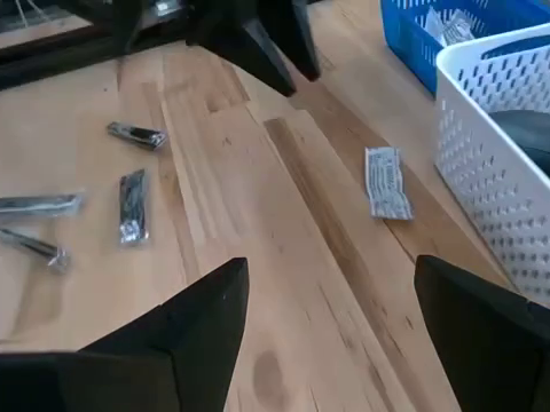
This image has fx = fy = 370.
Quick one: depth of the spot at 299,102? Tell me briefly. About 14 inches from the camera.
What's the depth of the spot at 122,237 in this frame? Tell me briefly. Approximately 11 inches.
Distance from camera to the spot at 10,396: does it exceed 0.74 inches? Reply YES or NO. YES
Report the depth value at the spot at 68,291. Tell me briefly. Looks like 10 inches.
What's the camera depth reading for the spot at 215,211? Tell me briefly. Roughly 11 inches from the viewpoint.
